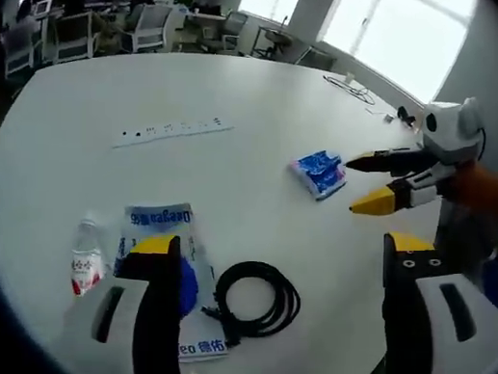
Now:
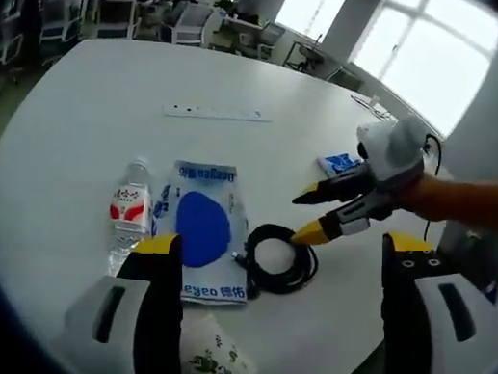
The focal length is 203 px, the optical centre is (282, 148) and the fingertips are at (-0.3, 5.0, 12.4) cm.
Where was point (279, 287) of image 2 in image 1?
[261, 331]
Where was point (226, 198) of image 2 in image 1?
[186, 242]
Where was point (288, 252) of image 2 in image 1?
[265, 289]
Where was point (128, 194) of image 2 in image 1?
[81, 265]
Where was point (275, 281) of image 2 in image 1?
[255, 328]
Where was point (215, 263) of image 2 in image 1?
[186, 319]
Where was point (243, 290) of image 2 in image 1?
[222, 343]
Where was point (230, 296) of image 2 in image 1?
[209, 351]
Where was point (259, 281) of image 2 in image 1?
[237, 331]
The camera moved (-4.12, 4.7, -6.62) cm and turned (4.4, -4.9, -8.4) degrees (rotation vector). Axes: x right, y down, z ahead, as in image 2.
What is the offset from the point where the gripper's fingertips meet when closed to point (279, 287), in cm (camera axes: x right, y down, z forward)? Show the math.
In image 1: (261, 331)
Lens distortion: too large to triangulate
Depth by eye ≈ 21.9 cm
Right of the camera ≈ -0.3 cm
Down from the camera ≈ 18.1 cm
From the fingertips = (right, down, depth) − fingertips = (-0.3, 18.1, 21.9) − (-0.3, 5.0, 12.4) = (0.0, 13.1, 9.5) cm
If I closed now, would that point be between the fingertips? no
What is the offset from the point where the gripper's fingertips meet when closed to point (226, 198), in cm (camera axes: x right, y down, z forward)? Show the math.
In image 1: (186, 242)
Lens distortion: too large to triangulate
Depth by eye ≈ 29.4 cm
Right of the camera ≈ -8.4 cm
Down from the camera ≈ 7.5 cm
From the fingertips = (right, down, depth) − fingertips = (-8.4, 7.5, 29.4) − (-0.3, 5.0, 12.4) = (-8.1, 2.5, 17.0) cm
If I closed now, would that point be between the fingertips? no
